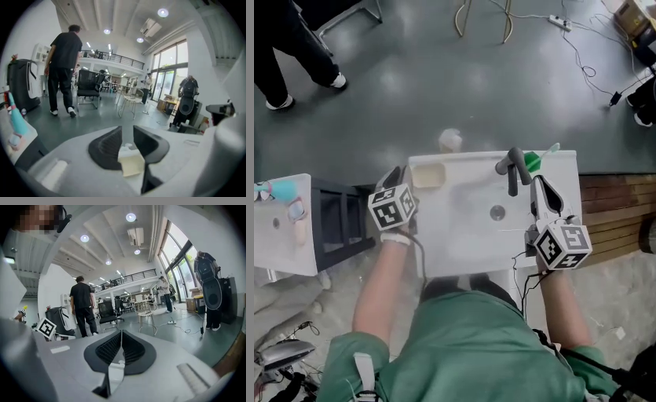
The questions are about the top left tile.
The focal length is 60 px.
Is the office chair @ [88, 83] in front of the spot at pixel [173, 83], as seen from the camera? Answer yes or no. Yes
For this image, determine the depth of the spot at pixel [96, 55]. I'd say 4.65 metres.
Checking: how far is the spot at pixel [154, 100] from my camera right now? Close to 4.19 metres.
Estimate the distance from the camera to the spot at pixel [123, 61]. It's roughly 5.18 metres from the lens.
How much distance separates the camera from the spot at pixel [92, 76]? About 1.42 metres.
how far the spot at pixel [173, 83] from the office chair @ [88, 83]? Somewhere around 3.99 metres.
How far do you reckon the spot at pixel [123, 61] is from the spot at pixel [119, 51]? About 1.04 metres.
